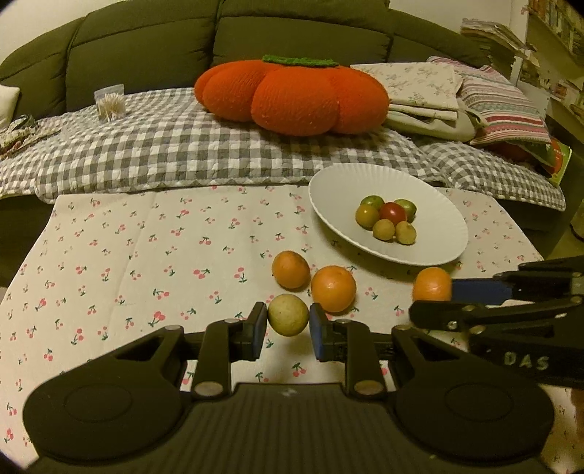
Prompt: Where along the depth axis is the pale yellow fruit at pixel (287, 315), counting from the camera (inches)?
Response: 6.0 in

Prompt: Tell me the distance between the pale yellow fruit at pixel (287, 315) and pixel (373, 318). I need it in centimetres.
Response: 12.3 cm

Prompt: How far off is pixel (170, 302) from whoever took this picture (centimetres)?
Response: 23.7 cm

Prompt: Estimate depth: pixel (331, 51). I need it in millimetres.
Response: 702 mm

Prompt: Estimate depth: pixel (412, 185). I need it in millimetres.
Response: 379 mm

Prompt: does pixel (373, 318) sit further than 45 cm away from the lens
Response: no

